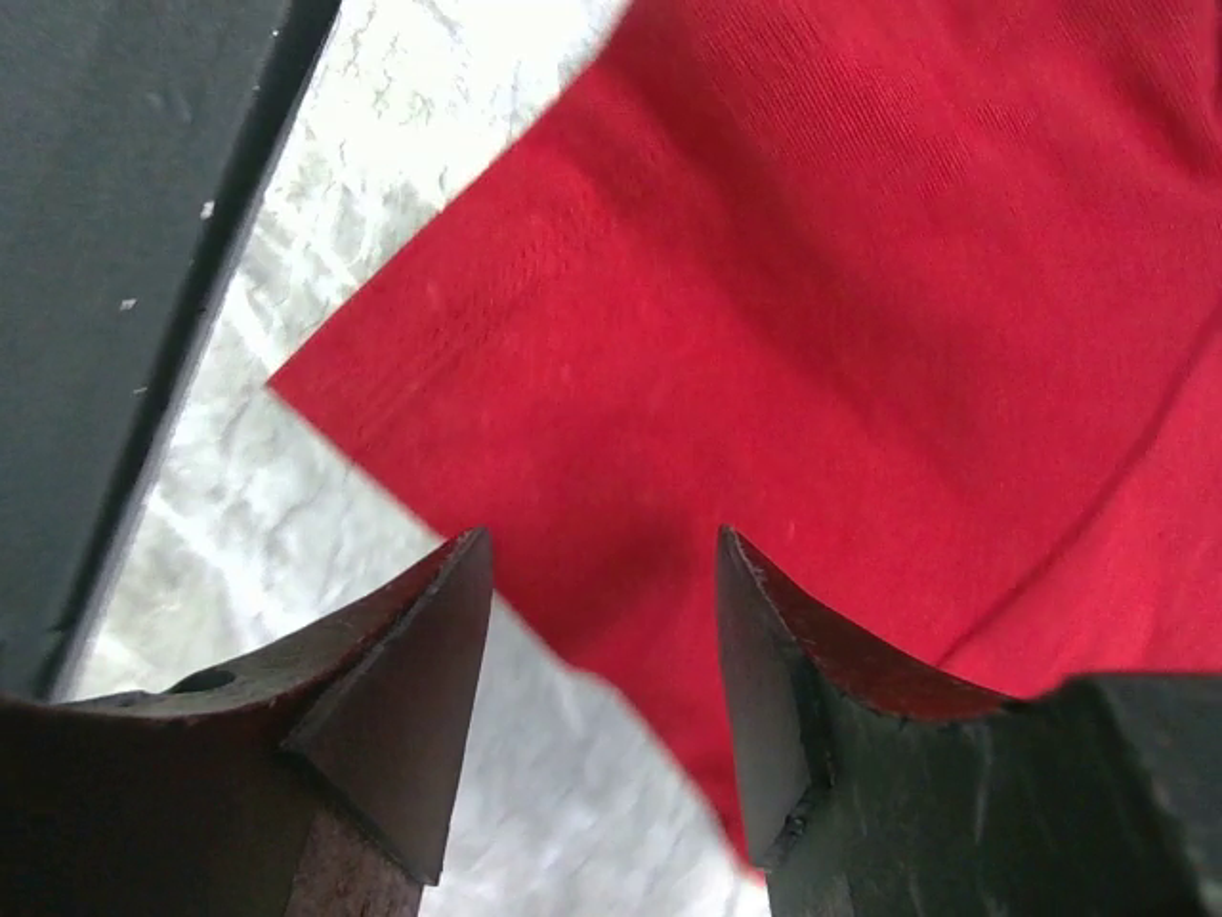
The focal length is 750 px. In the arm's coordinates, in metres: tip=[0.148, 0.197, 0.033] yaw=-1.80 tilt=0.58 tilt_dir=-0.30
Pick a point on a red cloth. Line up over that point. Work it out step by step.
Red cloth: pixel (850, 281)
Spot straight below the gripper: (598, 502)
Gap right in the picture ≈ 0.053 m
Gap up in the picture ≈ 0.050 m
Picture right, in the arm's axes = (cos(yaw), sin(yaw)) = (cos(-1.80), sin(-1.80)) = (-0.227, -0.974)
Picture up, in the arm's axes = (-sin(yaw), cos(yaw)) = (0.974, -0.227)
Move = gap right × picture right + gap up × picture up = 0.053 × (-0.227, -0.974) + 0.050 × (0.974, -0.227) = (0.037, -0.063) m
Goal = tip + move = (0.148, 0.197) + (0.037, -0.063) = (0.185, 0.134) m
Distance to move = √(0.037² + (-0.063)²) = 0.073 m
Lined up to begin with (within 0.02 m)? 0.073 ≥ 0.02, so no
